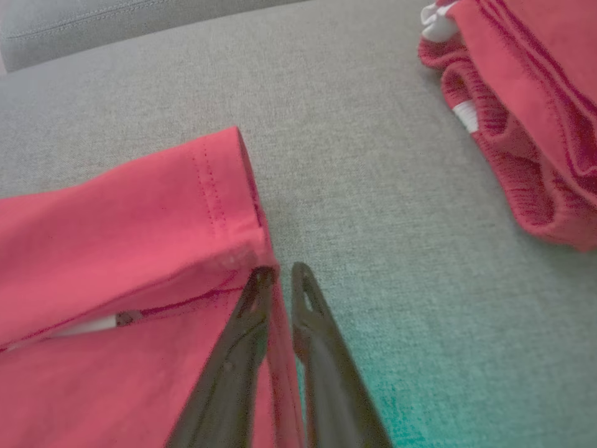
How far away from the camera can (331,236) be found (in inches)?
5.09

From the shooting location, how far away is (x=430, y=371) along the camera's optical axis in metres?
0.103

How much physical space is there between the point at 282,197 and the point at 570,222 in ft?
0.346

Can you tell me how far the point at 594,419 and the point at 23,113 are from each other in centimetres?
33.0

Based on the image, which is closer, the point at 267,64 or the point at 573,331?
the point at 573,331

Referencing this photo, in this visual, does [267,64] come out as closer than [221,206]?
No

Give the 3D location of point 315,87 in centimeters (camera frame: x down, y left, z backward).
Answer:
(-7.7, -0.9, -18.1)

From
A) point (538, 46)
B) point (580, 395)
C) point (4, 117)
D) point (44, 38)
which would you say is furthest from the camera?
point (44, 38)

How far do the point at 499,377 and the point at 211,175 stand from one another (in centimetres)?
12.1

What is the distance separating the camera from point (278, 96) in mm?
178

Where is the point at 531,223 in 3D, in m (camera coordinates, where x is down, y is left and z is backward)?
(0.000, -0.088, -0.120)

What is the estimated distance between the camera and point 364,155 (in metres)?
0.151

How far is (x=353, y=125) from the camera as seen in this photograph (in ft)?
0.532

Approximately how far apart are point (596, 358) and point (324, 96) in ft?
0.536

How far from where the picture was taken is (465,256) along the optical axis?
124mm

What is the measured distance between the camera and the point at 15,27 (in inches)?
14.91

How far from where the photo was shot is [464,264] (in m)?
0.122

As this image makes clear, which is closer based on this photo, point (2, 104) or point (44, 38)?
point (2, 104)

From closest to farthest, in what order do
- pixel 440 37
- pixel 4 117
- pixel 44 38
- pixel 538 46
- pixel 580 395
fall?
pixel 580 395 < pixel 538 46 < pixel 440 37 < pixel 4 117 < pixel 44 38

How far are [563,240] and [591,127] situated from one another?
0.128 feet

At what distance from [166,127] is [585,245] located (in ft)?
0.645

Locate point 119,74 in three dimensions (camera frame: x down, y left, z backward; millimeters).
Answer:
(-104, 126, -211)

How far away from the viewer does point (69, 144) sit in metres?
0.168
